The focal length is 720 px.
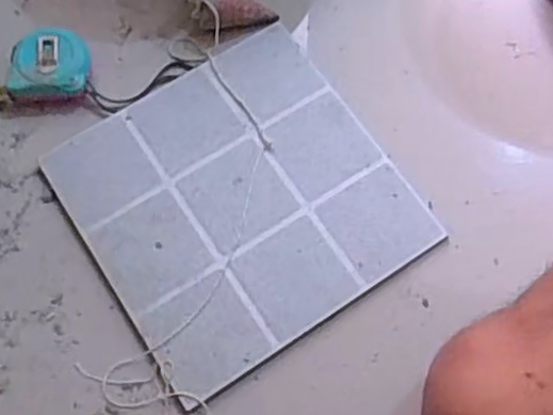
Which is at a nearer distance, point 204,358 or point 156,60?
point 204,358

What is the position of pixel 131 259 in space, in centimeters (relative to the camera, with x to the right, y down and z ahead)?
(-11.8, 4.2, 58.2)

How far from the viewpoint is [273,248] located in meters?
0.582

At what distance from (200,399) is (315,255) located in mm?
143

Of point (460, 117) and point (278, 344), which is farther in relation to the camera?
point (460, 117)

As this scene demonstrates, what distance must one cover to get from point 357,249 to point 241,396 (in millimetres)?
148

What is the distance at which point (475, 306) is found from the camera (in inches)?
22.47

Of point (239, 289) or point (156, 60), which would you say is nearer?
point (239, 289)

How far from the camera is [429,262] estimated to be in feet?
1.909

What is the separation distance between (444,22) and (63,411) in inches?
18.79

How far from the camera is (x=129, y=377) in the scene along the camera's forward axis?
0.556 m

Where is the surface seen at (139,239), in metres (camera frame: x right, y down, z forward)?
(-0.113, 0.026, 0.588)

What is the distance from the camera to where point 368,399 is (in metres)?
0.548

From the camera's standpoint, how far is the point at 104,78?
66.3cm

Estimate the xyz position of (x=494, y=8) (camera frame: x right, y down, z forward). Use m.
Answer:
(0.208, -0.189, 0.677)

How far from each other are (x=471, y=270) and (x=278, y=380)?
17.9cm

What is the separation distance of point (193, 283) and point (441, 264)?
7.94 inches

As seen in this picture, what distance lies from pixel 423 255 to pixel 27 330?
0.324 m

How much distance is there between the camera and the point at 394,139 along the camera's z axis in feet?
2.021

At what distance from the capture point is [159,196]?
0.600m

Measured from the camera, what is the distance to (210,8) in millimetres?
631
